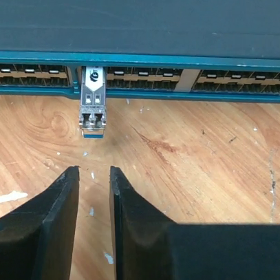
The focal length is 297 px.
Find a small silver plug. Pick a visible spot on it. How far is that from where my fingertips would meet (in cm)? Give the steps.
Where the fingertips would meet: pixel (93, 174), depth ≈ 14.9 cm
Small silver plug: pixel (93, 107), depth ≈ 15.4 cm
Ahead = object depth - fingertip depth = 15.4 - 14.9 = 0.5 cm
Right of the fingertips ≈ 0.0 cm
Down from the fingertips ≈ -3.5 cm
Straight-line distance = √(ahead² + right² + down²) = √(0.5² + 0.0² + (-3.5)²) = 3.5 cm
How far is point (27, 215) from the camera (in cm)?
8.6
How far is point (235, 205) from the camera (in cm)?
16.8
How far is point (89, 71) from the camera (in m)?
0.161
